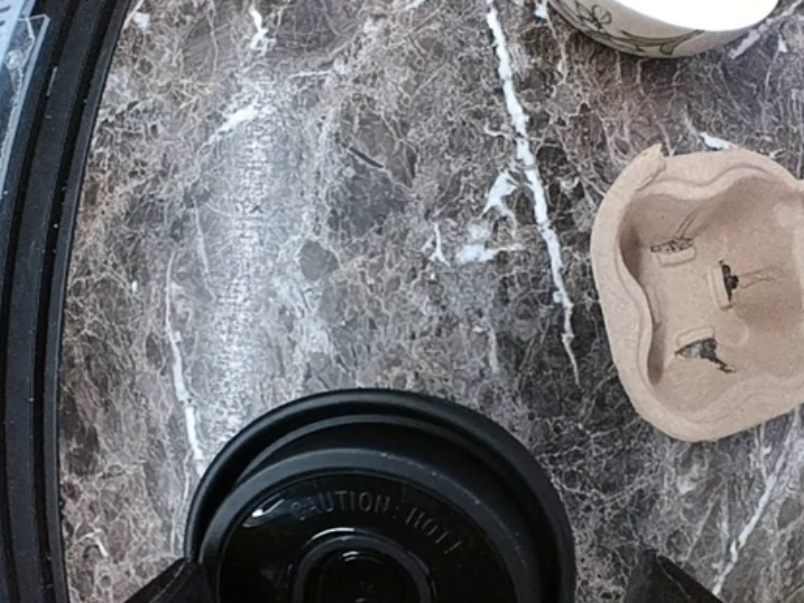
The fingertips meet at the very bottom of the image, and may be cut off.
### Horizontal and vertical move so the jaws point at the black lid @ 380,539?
0.007 m to the left, then 0.014 m up.

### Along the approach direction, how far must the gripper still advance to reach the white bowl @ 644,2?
0.129 m.

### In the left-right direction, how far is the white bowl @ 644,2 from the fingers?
0.080 m to the right.

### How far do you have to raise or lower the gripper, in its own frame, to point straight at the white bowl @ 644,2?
0.124 m up.

